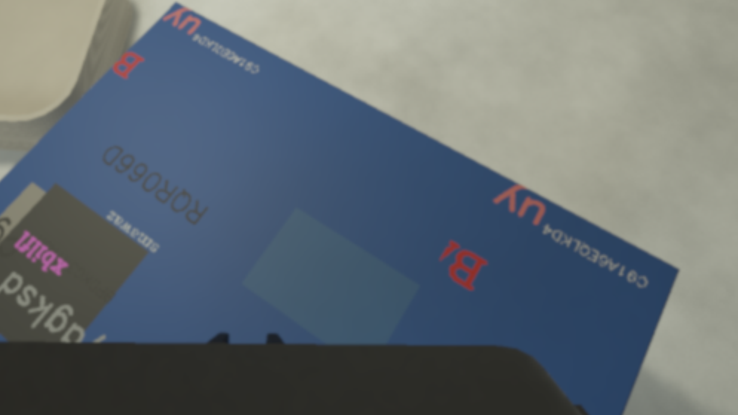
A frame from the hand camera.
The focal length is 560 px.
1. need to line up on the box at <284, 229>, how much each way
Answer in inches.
Right: 0.4 in, up: 0.4 in
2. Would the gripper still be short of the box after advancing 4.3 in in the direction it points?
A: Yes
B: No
B
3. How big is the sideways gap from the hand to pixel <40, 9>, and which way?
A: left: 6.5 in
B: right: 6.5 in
A
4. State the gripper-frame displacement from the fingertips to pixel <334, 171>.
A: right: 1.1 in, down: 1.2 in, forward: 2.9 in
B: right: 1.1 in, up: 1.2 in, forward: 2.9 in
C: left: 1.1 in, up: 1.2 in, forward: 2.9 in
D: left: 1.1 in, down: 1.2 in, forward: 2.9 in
B
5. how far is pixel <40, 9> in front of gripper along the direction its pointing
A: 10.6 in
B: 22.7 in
A
